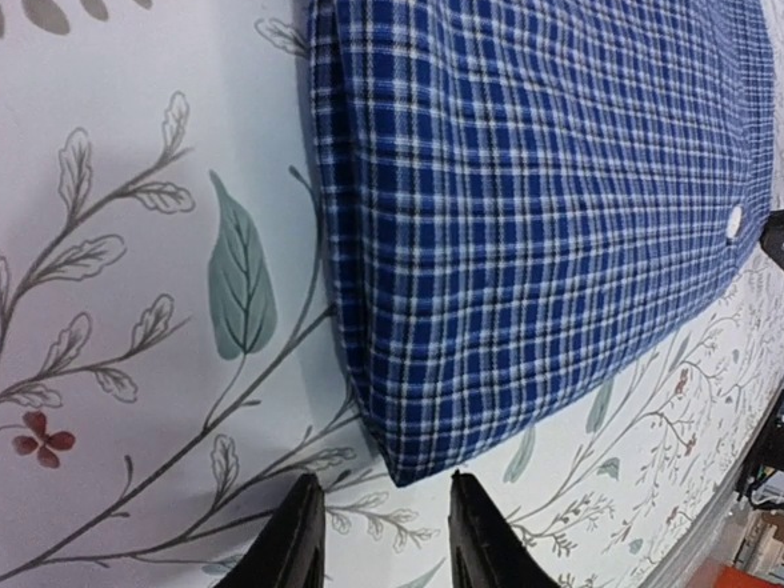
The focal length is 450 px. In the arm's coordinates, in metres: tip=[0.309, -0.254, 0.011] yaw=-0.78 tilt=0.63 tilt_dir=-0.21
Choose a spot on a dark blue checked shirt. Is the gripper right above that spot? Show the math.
Dark blue checked shirt: at (543, 122)
Where the gripper would land: (365, 470)
Error right in the picture ≈ 0.034 m
Error up in the picture ≈ 0.081 m
Picture right, in the arm's axes = (cos(yaw), sin(yaw)) = (cos(-0.78), sin(-0.78)) = (0.711, -0.703)
Picture up, in the arm's axes = (-sin(yaw), cos(yaw)) = (0.703, 0.711)
Move = error right * picture right + error up * picture up = 0.034 * (0.711, -0.703) + 0.081 * (0.703, 0.711) = (0.081, 0.034) m
Target = tip + move = (0.309, -0.254) + (0.081, 0.034) = (0.390, -0.220) m
Length of the move = sqrt(0.081^2 + 0.034^2) = 0.088 m
Lined up (within 0.02 m)? 0.088 >= 0.02, so no
